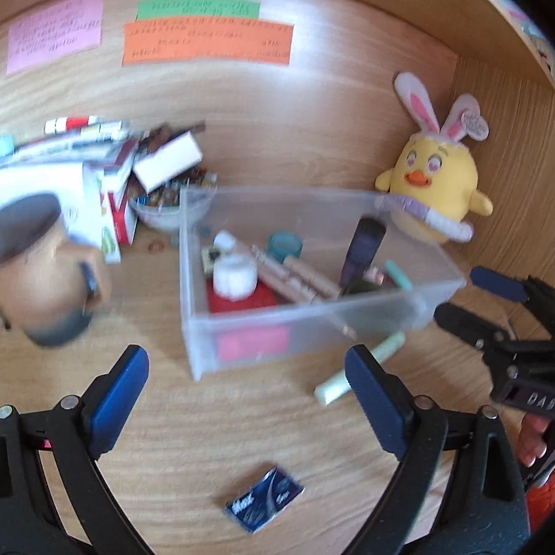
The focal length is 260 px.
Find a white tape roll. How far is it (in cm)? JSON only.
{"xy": [234, 276], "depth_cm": 21.5}
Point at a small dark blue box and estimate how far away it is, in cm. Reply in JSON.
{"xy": [274, 492], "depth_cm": 12.7}
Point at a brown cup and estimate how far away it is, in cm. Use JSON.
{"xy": [37, 274], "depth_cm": 14.0}
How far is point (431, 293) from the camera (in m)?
0.184
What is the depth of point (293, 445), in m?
0.159
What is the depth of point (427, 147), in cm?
28.0
